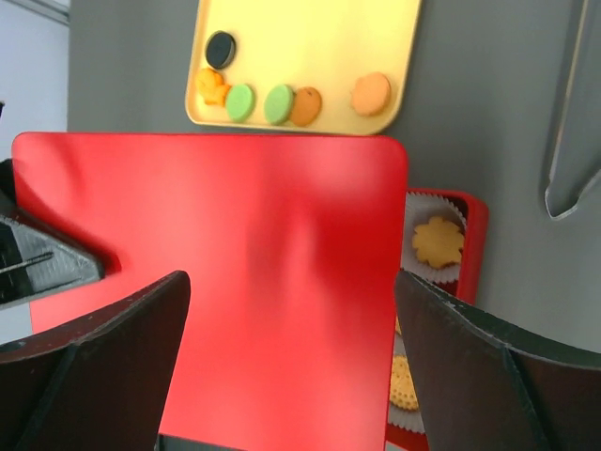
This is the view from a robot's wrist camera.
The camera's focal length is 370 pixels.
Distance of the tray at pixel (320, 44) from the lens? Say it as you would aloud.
Fifteen inches.
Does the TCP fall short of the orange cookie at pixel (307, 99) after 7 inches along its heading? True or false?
True.
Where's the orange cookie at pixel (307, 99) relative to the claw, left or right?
Right.
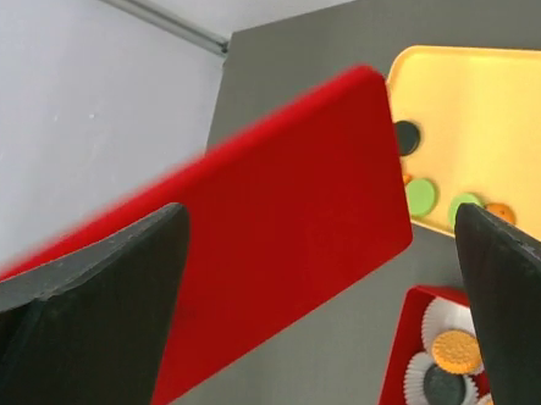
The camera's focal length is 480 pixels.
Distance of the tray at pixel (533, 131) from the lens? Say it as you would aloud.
Twenty inches.
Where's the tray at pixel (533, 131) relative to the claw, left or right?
Right.
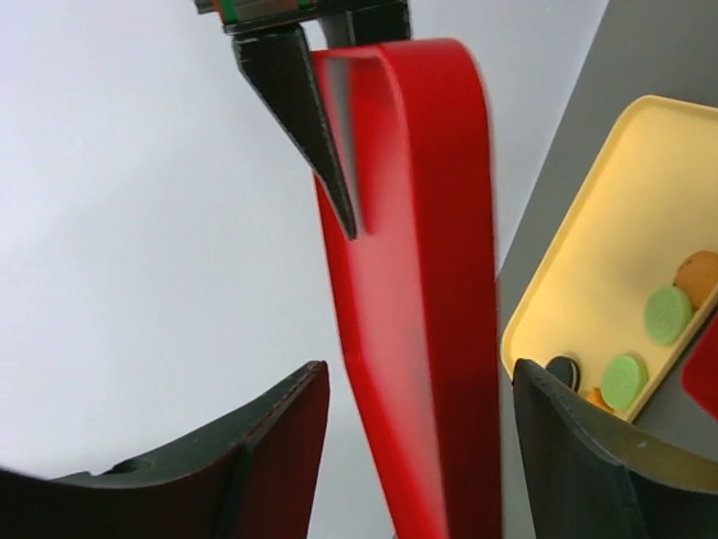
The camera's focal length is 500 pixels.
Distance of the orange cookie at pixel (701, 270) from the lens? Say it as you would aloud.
Fourteen inches.
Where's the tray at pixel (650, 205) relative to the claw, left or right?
Right.
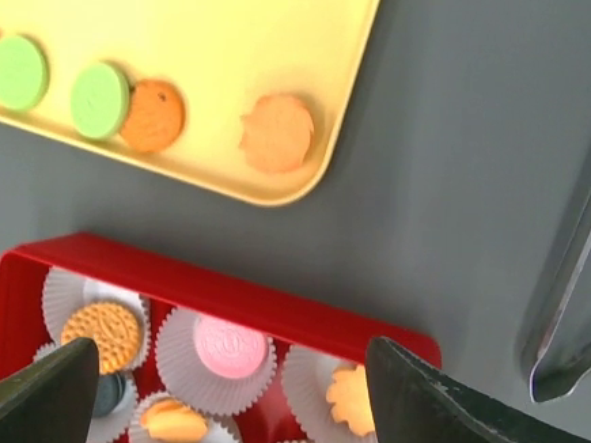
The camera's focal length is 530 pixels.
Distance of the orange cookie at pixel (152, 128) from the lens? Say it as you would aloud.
Twelve inches.
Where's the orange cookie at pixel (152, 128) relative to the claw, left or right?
Left.
